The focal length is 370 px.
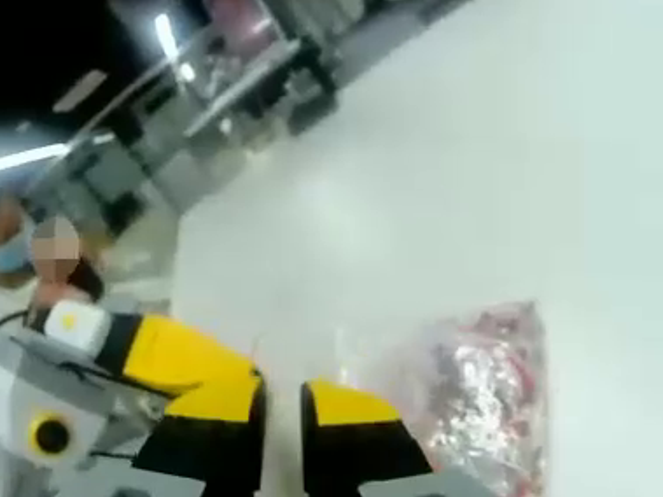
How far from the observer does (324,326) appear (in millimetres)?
208

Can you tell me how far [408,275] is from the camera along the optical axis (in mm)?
201

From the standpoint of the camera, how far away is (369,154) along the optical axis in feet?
1.192

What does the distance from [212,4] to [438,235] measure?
2.779 feet

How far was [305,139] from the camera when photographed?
1.855 feet

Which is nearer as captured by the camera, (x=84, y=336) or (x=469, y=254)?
(x=84, y=336)

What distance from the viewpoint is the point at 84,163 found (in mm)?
4163

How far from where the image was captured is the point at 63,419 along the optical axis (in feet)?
0.412

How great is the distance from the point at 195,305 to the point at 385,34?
7.799 ft

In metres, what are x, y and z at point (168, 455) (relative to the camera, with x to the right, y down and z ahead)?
(-0.033, 0.046, 0.065)

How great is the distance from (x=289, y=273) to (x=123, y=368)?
0.181 metres

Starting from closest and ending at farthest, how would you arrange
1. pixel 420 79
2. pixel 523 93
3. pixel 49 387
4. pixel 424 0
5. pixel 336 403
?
1. pixel 336 403
2. pixel 49 387
3. pixel 523 93
4. pixel 420 79
5. pixel 424 0

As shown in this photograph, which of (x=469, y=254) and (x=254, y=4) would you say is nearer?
(x=469, y=254)

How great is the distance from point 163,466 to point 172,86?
564.1 cm

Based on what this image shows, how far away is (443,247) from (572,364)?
10.4 cm

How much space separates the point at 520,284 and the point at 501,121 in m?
0.163

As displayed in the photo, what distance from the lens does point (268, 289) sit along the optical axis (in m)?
0.276

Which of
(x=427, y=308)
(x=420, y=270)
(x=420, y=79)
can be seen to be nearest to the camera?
(x=427, y=308)

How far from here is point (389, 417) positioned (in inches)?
3.58

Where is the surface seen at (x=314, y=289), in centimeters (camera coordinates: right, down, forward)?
(-1.1, 2.7, 24.4)

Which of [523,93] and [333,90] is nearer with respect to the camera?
[523,93]

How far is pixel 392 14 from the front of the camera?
6.500ft

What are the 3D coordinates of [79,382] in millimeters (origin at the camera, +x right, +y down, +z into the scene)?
(-117, 69, 141)
